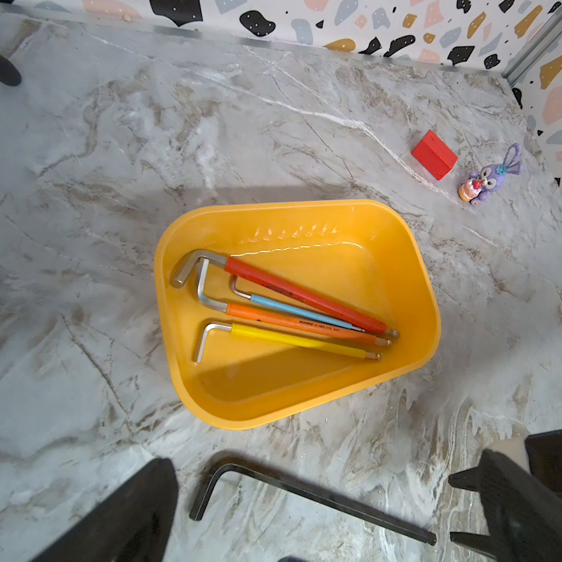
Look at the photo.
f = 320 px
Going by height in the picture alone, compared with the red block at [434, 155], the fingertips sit lower.
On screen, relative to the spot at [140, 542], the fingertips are higher.
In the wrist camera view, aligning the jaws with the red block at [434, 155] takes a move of 15.0 cm right and 5.0 cm up.
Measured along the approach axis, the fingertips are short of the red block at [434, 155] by 41.3 cm.
